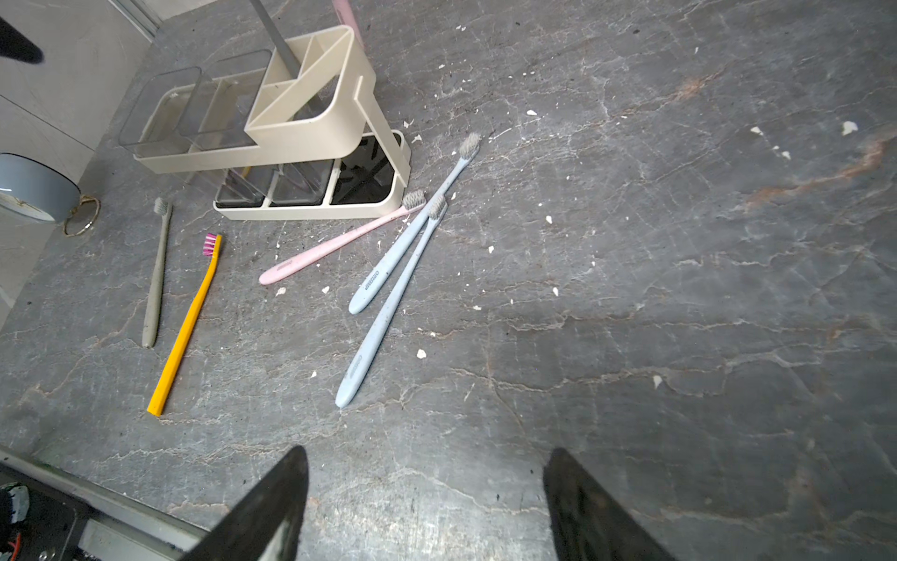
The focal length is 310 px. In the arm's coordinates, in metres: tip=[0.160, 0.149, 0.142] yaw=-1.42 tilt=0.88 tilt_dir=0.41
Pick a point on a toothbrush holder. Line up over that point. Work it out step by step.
Toothbrush holder: at (311, 139)
Spot straight below the gripper: (491, 434)
Gap right in the picture ≈ -0.096 m
Gap up in the picture ≈ 0.173 m
Picture right, in the arm's axes = (cos(yaw), sin(yaw)) = (cos(-1.42), sin(-1.42)) = (0.150, -0.989)
Picture up, in the arm's axes = (-sin(yaw), cos(yaw)) = (0.989, 0.150)
Move = gap right × picture right + gap up × picture up = -0.096 × (0.150, -0.989) + 0.173 × (0.989, 0.150) = (0.157, 0.121) m
Target = tip + move = (0.160, 0.149) + (0.157, 0.121) = (0.317, 0.270) m
Distance to move = √(0.157² + 0.121²) = 0.198 m
Lined up before moving (within 0.02 m)? 0.198 ≥ 0.02, so no
